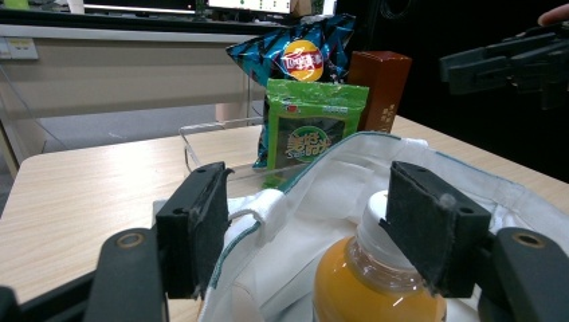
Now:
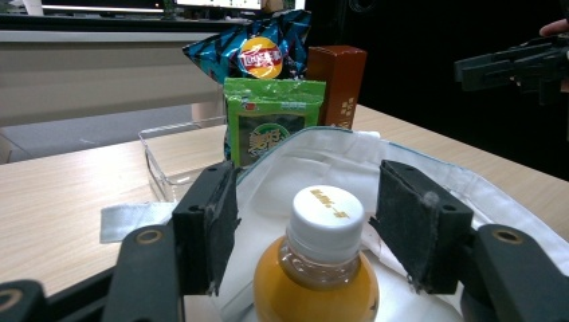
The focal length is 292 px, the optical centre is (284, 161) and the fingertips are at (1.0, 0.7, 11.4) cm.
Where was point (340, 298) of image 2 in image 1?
[407, 305]
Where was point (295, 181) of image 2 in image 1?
[336, 185]
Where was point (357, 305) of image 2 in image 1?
[425, 314]
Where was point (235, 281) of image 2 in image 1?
[272, 281]
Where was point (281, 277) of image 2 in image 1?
[346, 278]
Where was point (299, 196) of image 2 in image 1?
[372, 200]
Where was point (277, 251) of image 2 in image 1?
[343, 252]
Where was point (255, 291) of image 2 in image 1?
[316, 291]
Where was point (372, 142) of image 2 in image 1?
[419, 150]
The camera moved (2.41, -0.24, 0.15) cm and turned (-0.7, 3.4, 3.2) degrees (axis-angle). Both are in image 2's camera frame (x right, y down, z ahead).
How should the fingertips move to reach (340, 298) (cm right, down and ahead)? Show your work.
Same point in image 1: (407, 305)
Lens distortion: small
With the camera's turn undone = (407, 305) rotated by (0.7, -3.4, -3.2) degrees = (394, 291)
Shift in x = 394 - 340 = 54 px
Pixels from centre = 394 - 284 = 110 px
Depth = (focal length * move right - pixels from centre * move ahead) / shift = (292 * 2.41 - 110 * 0.15) / 54 = (703.72 - 16.5) / 54 = 687.22 / 54 = 12.7 cm
Right of the camera = (x - centre x) * depth / focal length = (340 - 284) * 12.7 / 292 = 2.4 cm
Down from the camera = (y - centre y) * depth / focal length = (298 - 161) * 12.7 / 292 = 6.0 cm
Offset = (right, down, depth) - fingertips = (2.4, 6.0, 12.7) - (1.0, 0.7, 11.4) = (1.4, 5.3, 1.3) cm
Would closing now pinch that exact spot? no
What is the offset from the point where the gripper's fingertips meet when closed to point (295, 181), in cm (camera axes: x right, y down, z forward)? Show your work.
Same point in image 1: (336, 185)
Lens distortion: small
With the camera's turn undone = (336, 185) rotated by (0.7, -3.4, -3.2) degrees = (319, 179)
Shift in x = 319 - 295 = 24 px
Pixels from centre = 319 - 284 = 35 px
Depth = (focal length * move right - pixels from centre * move ahead) / shift = (292 * 2.41 - 35 * 0.15) / 24 = (703.72 - 5.25) / 24 = 698.47 / 24 = 29.1 cm
Right of the camera = (x - centre x) * depth / focal length = (295 - 284) * 29.1 / 292 = 1.1 cm
Down from the camera = (y - centre y) * depth / focal length = (181 - 161) * 29.1 / 292 = 2.0 cm
Offset = (right, down, depth) - fingertips = (1.1, 2.0, 29.1) - (1.0, 0.7, 11.4) = (0.1, 1.3, 17.7) cm
Would closing now pinch that exact spot? no
